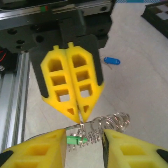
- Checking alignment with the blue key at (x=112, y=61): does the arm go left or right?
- right
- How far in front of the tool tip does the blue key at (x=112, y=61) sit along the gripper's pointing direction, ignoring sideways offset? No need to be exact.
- approximately 0.32 m
